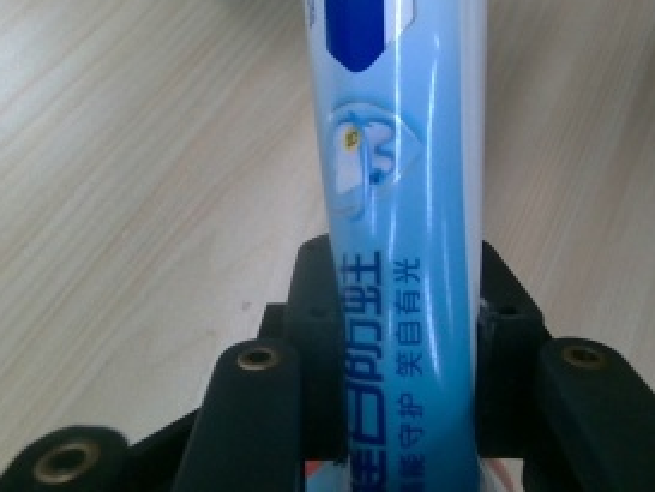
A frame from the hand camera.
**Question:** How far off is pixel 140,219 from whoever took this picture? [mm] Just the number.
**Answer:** 203

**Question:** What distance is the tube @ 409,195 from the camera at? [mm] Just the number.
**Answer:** 74

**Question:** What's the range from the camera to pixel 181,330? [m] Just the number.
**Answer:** 0.185

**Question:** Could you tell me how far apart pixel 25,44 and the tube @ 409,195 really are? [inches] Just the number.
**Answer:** 9.4

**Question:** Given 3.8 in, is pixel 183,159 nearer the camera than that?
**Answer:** No.

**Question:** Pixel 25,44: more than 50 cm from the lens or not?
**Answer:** No.

